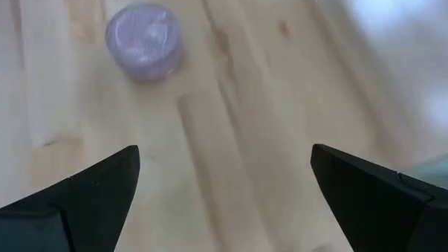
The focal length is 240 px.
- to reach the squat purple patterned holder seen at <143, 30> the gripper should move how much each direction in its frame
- Left 65 millimetres / up 54 millimetres / forward 119 millimetres.
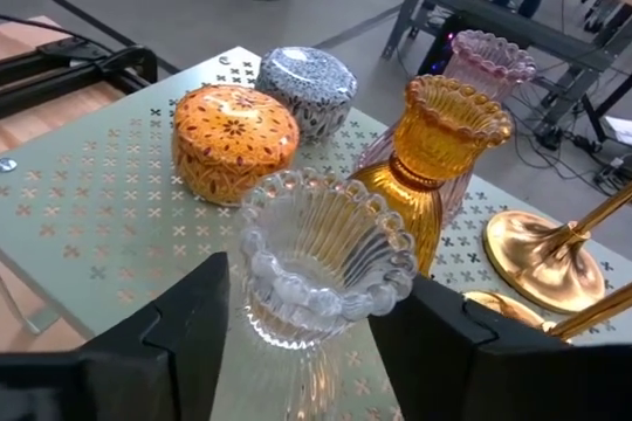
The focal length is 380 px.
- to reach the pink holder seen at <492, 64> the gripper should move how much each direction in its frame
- Right 90 millimetres / up 57 millimetres / forward 85 millimetres.
